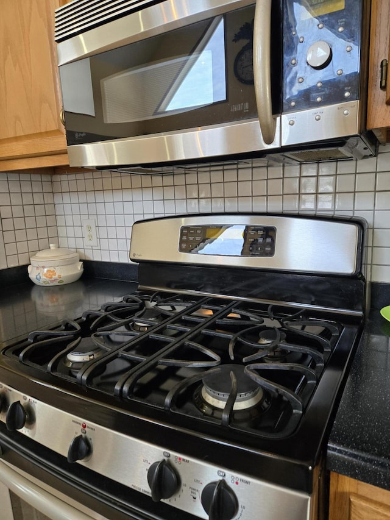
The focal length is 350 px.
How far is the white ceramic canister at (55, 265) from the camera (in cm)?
141.6
